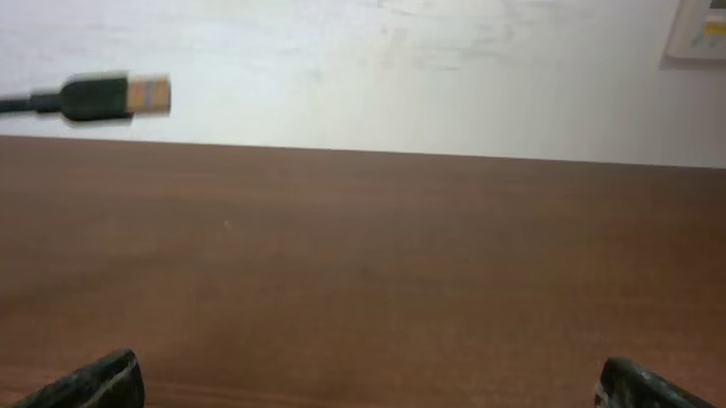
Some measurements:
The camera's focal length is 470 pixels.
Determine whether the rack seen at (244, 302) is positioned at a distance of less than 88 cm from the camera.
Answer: The camera can't see the rack from here.
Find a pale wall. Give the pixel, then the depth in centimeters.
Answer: (378, 42), 56.1 cm
